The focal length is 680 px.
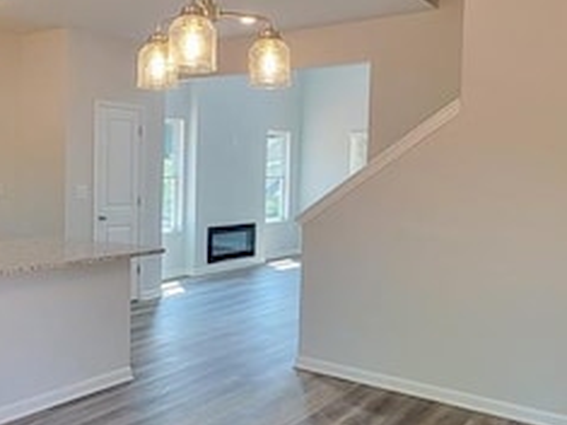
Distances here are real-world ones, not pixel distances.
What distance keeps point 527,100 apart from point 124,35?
3592 millimetres

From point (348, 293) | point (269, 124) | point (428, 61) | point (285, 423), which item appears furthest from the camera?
point (269, 124)

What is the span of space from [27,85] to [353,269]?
3.43 metres

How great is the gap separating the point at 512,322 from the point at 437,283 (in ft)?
1.42

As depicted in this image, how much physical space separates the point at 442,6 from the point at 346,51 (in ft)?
2.72

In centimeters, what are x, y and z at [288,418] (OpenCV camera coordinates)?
(0, 111, 374)

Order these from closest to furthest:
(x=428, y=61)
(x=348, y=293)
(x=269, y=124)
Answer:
(x=348, y=293) < (x=428, y=61) < (x=269, y=124)

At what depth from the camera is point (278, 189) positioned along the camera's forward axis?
10369 millimetres

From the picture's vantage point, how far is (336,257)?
4.51 meters

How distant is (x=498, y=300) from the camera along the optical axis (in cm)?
402

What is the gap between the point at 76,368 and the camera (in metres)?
3.80

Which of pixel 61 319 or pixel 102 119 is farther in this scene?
pixel 102 119

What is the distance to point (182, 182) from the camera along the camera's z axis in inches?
327

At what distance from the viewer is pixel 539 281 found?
154 inches

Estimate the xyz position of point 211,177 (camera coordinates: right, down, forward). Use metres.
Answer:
(-0.96, -0.45, 8.63)

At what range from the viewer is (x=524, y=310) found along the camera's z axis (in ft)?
13.0

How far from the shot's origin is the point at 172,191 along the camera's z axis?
827 centimetres

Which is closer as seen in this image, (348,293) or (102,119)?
(348,293)

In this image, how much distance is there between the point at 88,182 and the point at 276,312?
211 centimetres

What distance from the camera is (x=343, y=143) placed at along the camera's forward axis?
419 inches

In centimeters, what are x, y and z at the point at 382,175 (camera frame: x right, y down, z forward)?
(57, -23, 431)

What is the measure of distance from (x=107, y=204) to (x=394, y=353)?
10.1 feet
